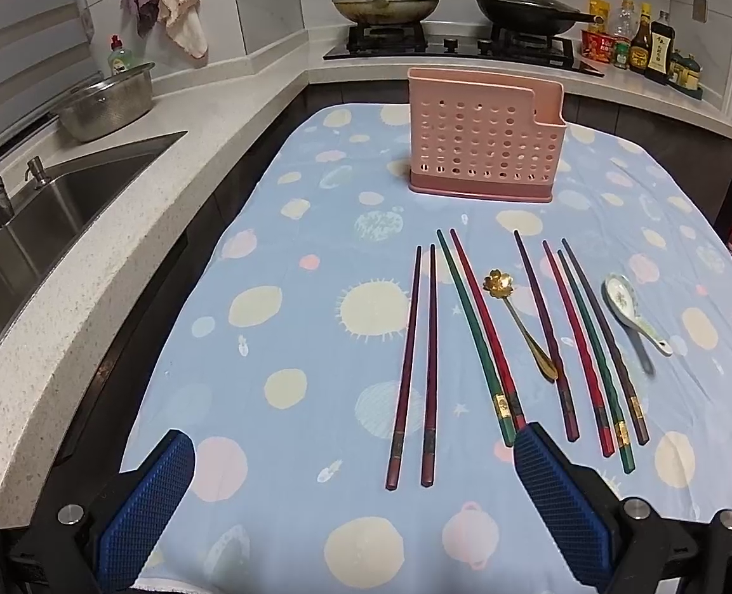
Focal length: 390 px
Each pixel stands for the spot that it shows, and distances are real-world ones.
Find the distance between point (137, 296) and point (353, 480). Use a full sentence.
The segment joining point (137, 296) and point (353, 480) has a length of 10.4 inches.

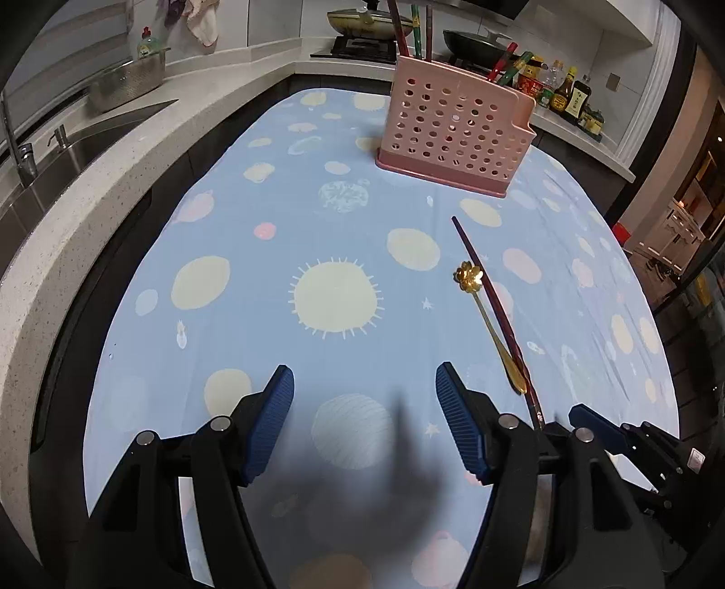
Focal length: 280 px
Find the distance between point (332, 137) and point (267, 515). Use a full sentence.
The segment joining point (332, 137) and point (267, 515) has a length of 16.5 inches.

